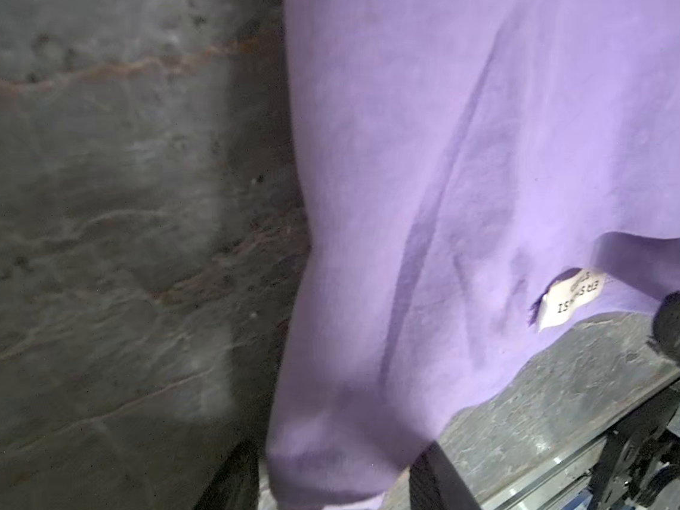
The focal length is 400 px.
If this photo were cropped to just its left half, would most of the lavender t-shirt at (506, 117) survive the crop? no
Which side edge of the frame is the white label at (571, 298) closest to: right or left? right
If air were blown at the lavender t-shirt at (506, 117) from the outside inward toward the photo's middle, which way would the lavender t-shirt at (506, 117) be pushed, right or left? left
